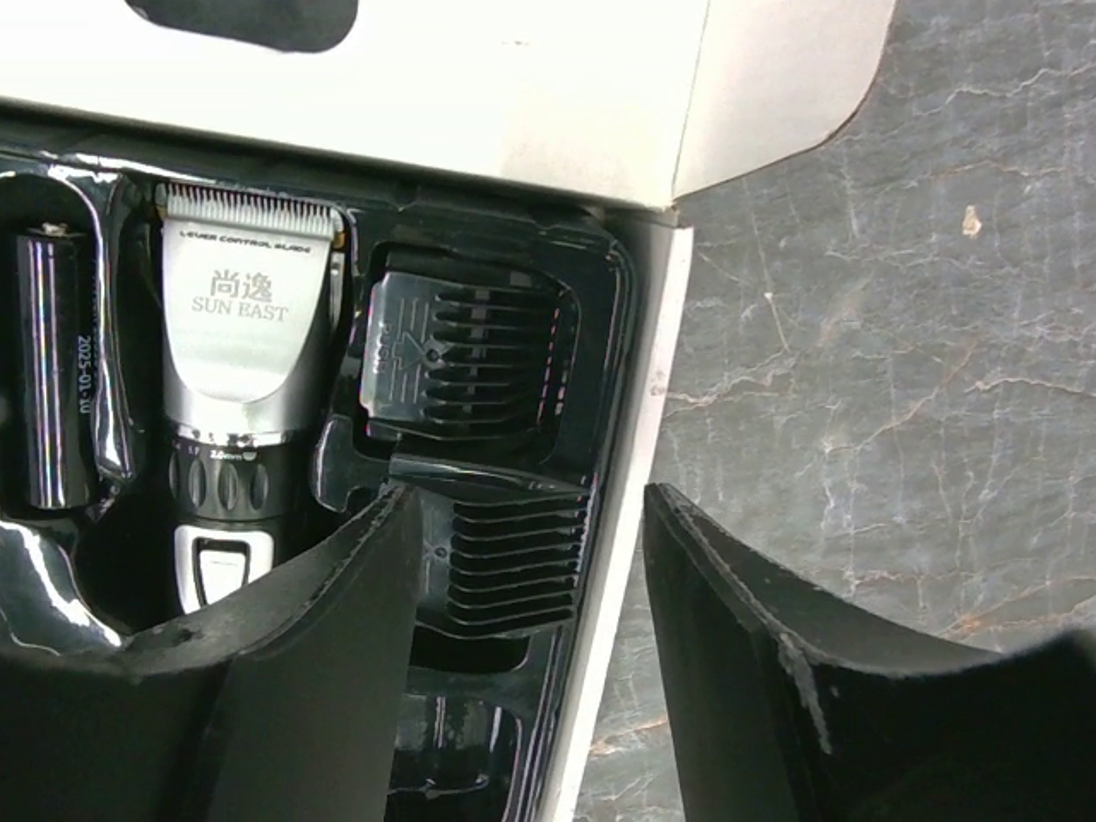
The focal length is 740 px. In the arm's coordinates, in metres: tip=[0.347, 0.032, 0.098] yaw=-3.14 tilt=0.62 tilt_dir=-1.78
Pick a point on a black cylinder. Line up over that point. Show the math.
Black cylinder: pixel (53, 369)
Where the gripper would land: (511, 437)
Offset right in the image ≈ -0.105 m
Offset up in the image ≈ 0.021 m
Image right, in the arm's axes = (cos(yaw), sin(yaw)) = (cos(-3.14), sin(-3.14)) = (-1.000, -0.002)
Image up, in the arm's axes = (-sin(yaw), cos(yaw)) = (0.002, -1.000)
Move = offset right * image right + offset up * image up = -0.105 * (-1.000, -0.002) + 0.021 * (0.002, -1.000) = (0.105, -0.021) m
Target = tip + move = (0.347, 0.032) + (0.105, -0.021) = (0.452, 0.011) m
Distance to move = sqrt(0.105^2 + (-0.021)^2) = 0.107 m
Lined up before the move (within 0.02 m)? 0.107 >= 0.02, so no
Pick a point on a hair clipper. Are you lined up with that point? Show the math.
Hair clipper: pixel (245, 326)
Where the gripper would land: (511, 437)
Offset right in the image ≈ -0.063 m
Offset up in the image ≈ 0.029 m
Image right, in the arm's axes = (cos(yaw), sin(yaw)) = (cos(-3.14), sin(-3.14)) = (-1.000, -0.002)
Image up, in the arm's axes = (-sin(yaw), cos(yaw)) = (0.002, -1.000)
Move = offset right * image right + offset up * image up = -0.063 * (-1.000, -0.002) + 0.029 * (0.002, -1.000) = (0.063, -0.029) m
Target = tip + move = (0.347, 0.032) + (0.063, -0.029) = (0.410, 0.003) m
Distance to move = sqrt(0.063^2 + (-0.029)^2) = 0.069 m
Lined up (within 0.02 m)? 0.069 >= 0.02, so no
